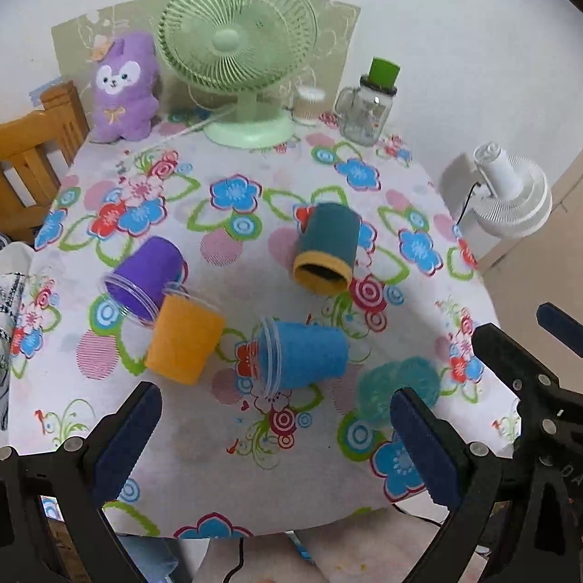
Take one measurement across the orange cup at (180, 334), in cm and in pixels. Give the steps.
Actual size ≈ 6.0 cm
Edge pixels: (155, 322), (213, 350)
Apparent size = √((213 - 155)² + (350 - 322)²) = 64 px
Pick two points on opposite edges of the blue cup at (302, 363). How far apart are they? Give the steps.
Actual size ≈ 5.8 cm
Edge pixels: (296, 323), (306, 386)
Apparent size = √((306 - 296)² + (386 - 323)²) = 64 px
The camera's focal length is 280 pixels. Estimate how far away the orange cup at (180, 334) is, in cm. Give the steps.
Depth = focal length · actual size / apparent size = 280 · 6.0 / 64 = 26.2 cm
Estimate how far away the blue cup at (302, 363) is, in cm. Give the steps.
Depth = focal length · actual size / apparent size = 280 · 5.8 / 64 = 25.4 cm
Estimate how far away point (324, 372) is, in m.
0.253
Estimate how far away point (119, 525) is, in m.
0.197
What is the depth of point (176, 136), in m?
0.448
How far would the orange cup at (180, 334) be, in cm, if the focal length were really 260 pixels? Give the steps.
Depth = focal length · actual size / apparent size = 260 · 6.0 / 64 = 24.4 cm
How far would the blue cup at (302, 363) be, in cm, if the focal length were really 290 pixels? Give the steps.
Depth = focal length · actual size / apparent size = 290 · 5.8 / 64 = 26.3 cm
